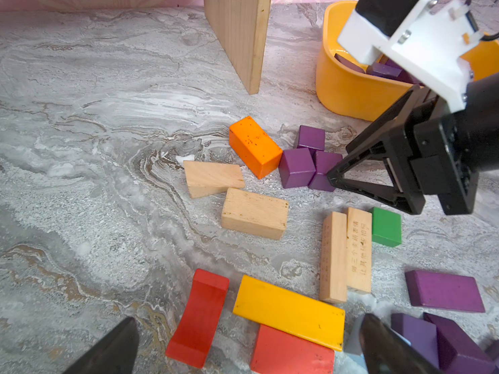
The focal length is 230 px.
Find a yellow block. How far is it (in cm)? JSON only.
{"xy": [269, 305], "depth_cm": 18.6}
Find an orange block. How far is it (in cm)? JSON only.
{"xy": [253, 145], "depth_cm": 24.1}
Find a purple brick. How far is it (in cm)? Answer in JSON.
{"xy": [442, 291], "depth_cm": 20.6}
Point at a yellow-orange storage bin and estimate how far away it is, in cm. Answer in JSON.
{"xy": [357, 95], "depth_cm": 27.2}
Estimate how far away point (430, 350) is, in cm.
18.4
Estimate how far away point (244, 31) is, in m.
0.271
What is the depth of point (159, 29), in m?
0.367
